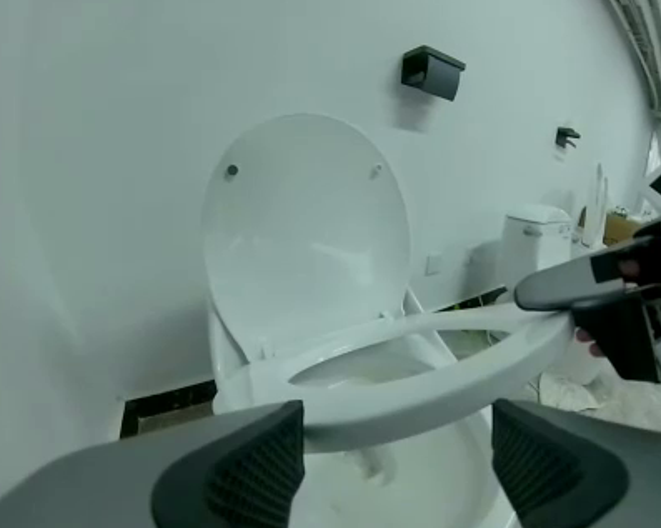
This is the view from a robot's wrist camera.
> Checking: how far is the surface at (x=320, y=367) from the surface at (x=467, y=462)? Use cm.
Roughly 30.0 cm
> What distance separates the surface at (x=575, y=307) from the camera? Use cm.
Roughly 11.2 cm
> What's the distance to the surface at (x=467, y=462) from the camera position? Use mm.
Roughly 297 mm
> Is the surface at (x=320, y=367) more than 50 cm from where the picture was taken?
Nope
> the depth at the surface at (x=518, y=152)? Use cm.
Roughly 94.7 cm
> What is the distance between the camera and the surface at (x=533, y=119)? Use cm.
Roughly 90.4 cm
